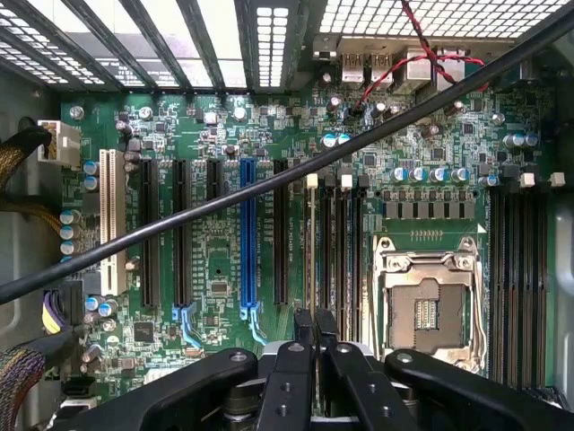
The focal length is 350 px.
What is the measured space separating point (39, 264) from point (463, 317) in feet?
0.88

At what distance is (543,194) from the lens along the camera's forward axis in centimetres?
23.1

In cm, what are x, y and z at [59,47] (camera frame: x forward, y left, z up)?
(16.0, 10.4, 7.9)

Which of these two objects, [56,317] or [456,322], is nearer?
[56,317]

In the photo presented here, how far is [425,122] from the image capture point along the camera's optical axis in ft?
0.75

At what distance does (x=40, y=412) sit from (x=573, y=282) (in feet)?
1.12

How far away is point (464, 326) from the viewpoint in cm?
23.4

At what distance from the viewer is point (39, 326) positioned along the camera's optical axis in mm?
205

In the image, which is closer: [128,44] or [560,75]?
[128,44]

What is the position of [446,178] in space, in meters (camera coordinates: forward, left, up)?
(0.231, -0.105, 0.027)

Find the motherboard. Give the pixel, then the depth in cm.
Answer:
(216,242), 22.5 cm

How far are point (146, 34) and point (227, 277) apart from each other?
14.0 centimetres

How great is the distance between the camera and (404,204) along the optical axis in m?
0.22

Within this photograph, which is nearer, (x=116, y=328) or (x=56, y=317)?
(x=56, y=317)

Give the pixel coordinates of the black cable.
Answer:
(270,183)

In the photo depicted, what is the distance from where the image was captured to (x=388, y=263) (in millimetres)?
226

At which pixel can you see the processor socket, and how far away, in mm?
(427, 304), 231 mm

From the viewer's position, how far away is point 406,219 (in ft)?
0.76

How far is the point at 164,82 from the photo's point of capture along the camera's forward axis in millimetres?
208

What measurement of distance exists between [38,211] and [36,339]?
8.0 centimetres
